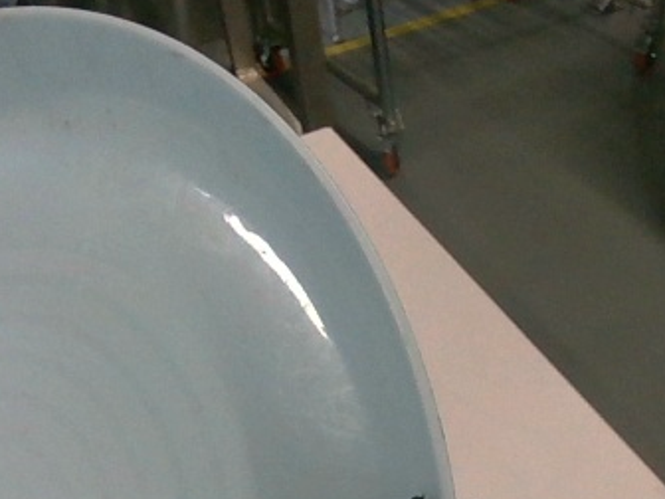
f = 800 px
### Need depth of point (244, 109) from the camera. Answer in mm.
115 millimetres or so.

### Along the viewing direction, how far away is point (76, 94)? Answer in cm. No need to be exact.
It's 14 centimetres away.

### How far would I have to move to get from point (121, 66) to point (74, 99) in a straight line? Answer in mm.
I'd say 14 millimetres.

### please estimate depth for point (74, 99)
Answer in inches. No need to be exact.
Roughly 6 inches.

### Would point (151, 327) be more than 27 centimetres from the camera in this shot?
No.

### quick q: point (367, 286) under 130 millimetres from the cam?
Yes.

